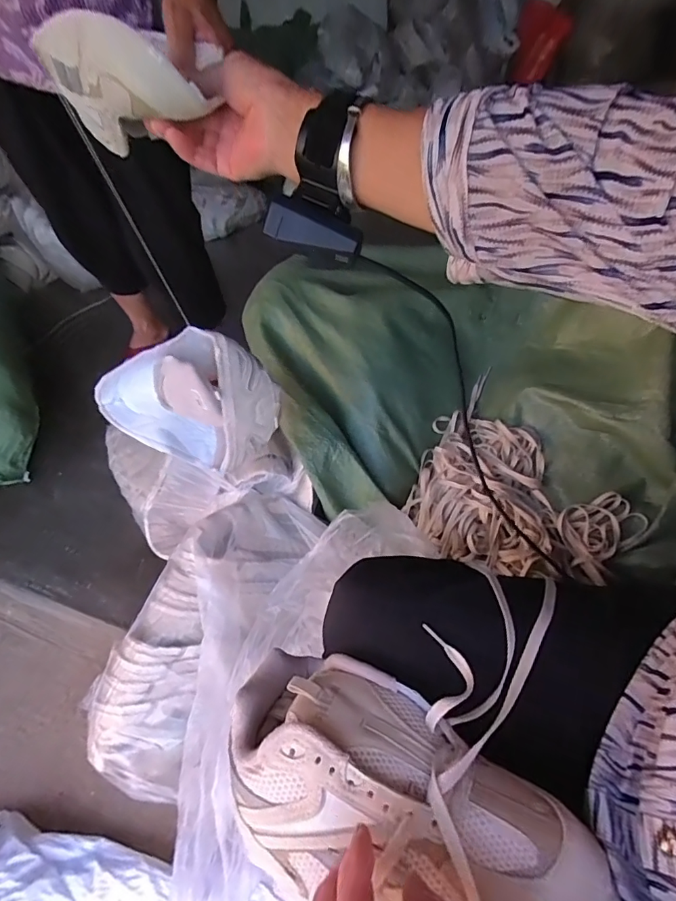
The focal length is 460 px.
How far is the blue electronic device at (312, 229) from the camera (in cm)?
32.8
